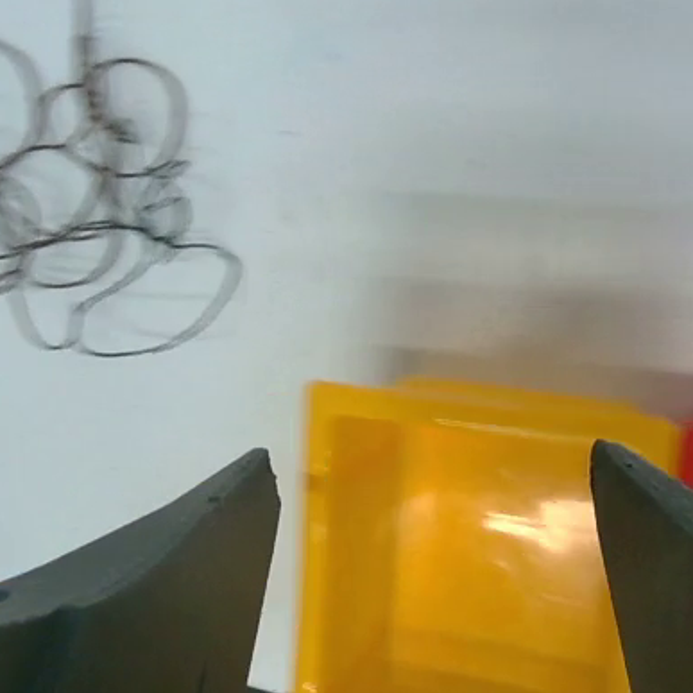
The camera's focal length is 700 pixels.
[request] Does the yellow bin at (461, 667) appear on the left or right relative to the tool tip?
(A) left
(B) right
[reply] B
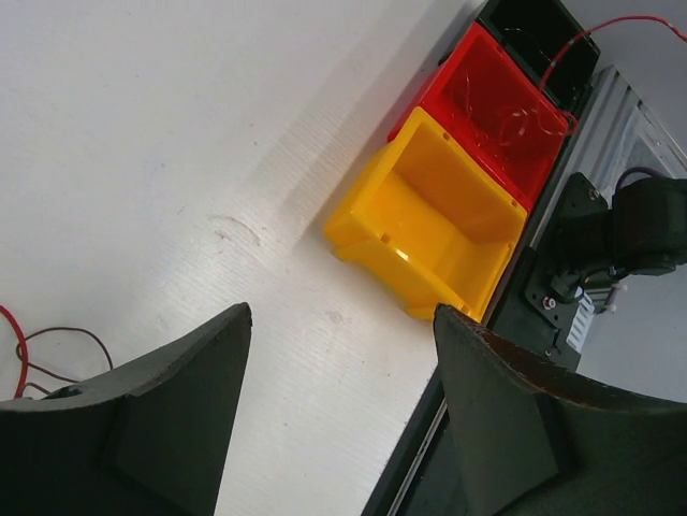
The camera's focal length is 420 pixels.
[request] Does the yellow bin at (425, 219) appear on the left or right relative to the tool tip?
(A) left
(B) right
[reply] B
